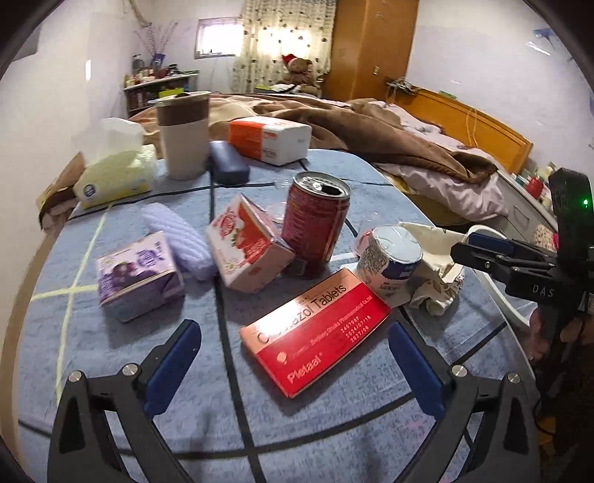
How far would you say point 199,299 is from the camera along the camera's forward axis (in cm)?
18.0

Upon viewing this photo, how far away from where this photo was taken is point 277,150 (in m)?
0.342

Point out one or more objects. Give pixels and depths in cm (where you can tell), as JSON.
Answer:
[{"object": "table", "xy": [327, 427], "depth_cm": 12.1}, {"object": "can", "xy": [316, 223], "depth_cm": 17.2}, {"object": "crumpled paper bag", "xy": [438, 268]}, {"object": "tissue pack", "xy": [115, 175], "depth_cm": 24.0}, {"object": "tablet box", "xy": [315, 331], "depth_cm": 15.5}, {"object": "glasses case", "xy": [228, 161]}]

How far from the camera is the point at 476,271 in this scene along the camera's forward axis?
25.2cm

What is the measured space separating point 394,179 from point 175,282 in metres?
0.725

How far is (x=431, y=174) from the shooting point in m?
0.663

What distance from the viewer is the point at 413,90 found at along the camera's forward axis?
1349 mm

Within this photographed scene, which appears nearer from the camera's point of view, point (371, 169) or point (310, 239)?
point (310, 239)

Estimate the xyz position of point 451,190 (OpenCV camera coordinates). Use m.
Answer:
(0.579, -0.244, 0.672)

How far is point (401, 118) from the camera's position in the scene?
129.9 cm

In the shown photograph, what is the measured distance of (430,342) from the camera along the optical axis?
17.3 centimetres

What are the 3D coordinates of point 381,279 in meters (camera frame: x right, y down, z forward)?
(0.071, 0.019, 0.175)

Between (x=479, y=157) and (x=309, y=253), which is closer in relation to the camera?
(x=309, y=253)

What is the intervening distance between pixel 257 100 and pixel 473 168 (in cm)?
117.7

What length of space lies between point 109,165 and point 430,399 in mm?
411

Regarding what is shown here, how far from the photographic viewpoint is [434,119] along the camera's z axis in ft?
4.111

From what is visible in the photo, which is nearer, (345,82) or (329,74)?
(345,82)

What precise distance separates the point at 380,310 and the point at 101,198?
1.277ft
